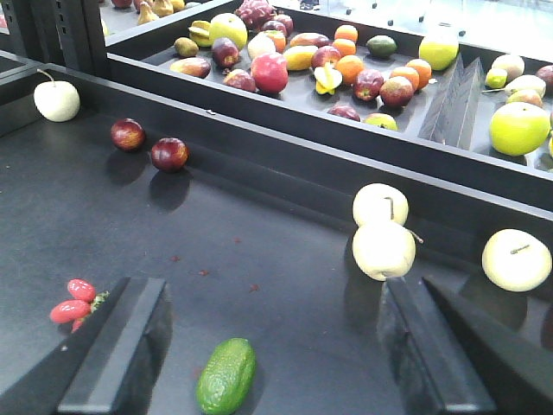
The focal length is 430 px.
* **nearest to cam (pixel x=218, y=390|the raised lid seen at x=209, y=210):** Raised lid not visible
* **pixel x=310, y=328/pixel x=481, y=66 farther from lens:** Pixel x=481, y=66
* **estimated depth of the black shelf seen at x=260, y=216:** 69.7 cm
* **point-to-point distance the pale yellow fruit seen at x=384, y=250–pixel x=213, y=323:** 23.7 cm
